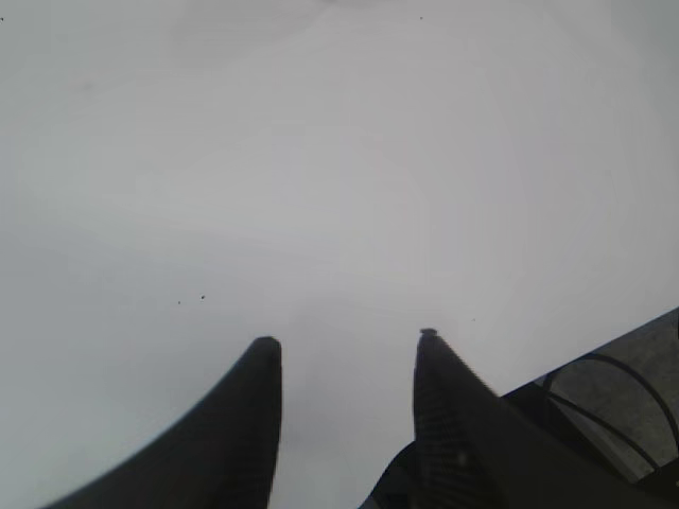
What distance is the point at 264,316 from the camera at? 30.2 centimeters
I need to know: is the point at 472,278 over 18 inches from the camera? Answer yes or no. no
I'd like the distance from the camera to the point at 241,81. 30.2 centimeters
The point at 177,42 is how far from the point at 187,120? 4.3 centimeters
